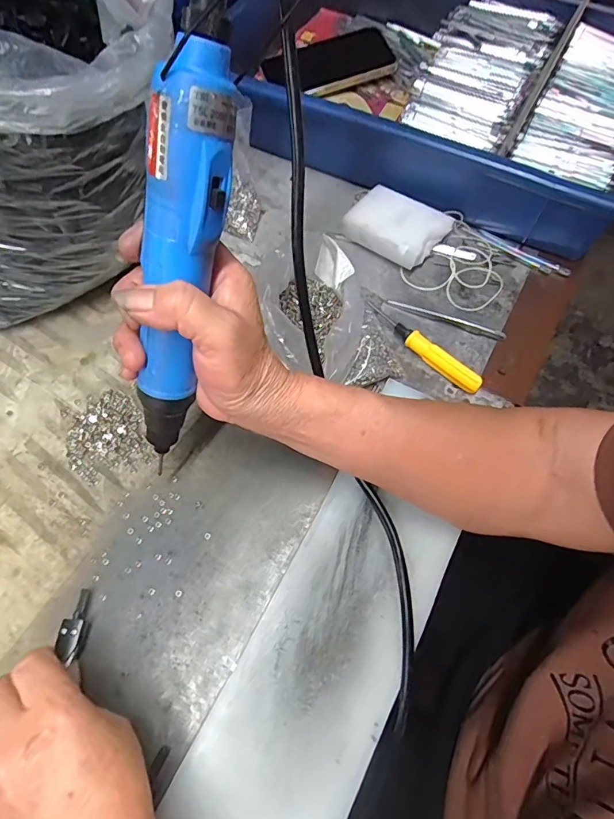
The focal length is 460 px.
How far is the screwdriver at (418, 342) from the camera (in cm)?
37.8
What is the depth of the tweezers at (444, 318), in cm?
40.0
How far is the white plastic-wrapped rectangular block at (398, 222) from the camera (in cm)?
43.2
